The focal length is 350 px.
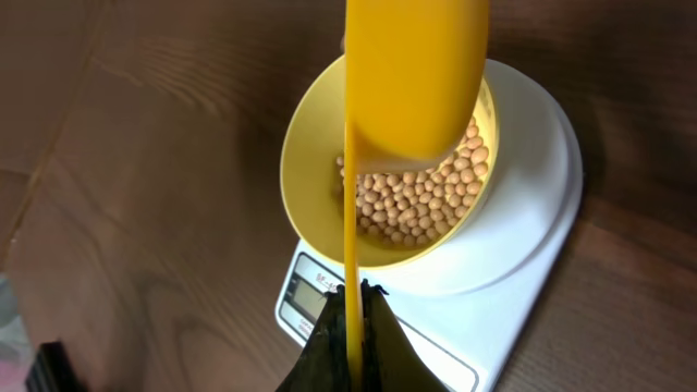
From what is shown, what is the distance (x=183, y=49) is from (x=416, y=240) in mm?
457

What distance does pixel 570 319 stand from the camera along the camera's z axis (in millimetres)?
182

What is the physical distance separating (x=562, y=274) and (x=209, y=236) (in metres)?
0.310

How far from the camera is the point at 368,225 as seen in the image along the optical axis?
0.201 m

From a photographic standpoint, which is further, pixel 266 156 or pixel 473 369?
pixel 266 156

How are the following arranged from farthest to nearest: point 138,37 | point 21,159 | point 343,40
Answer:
point 21,159 > point 138,37 > point 343,40

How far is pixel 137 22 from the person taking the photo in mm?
606

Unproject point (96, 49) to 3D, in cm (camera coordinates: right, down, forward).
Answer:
(-49.3, -28.7, 69.4)

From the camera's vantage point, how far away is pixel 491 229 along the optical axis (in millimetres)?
177

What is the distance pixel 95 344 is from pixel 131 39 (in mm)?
487

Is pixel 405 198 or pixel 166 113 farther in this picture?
pixel 166 113

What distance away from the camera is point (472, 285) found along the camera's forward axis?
182 mm

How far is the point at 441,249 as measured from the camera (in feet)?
0.617

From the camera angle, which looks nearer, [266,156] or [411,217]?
[411,217]

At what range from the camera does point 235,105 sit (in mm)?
388

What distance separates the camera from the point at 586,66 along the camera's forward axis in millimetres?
204

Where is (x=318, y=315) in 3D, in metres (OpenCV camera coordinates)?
(-0.019, 0.085, 0.247)

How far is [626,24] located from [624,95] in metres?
0.043

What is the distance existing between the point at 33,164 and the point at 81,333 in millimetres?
436

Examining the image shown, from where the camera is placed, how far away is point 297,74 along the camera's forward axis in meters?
0.343

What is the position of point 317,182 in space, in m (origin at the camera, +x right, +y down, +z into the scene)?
(-0.017, -0.007, 0.214)

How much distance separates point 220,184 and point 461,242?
0.271m

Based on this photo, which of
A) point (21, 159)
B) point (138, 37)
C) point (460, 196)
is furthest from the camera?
point (21, 159)
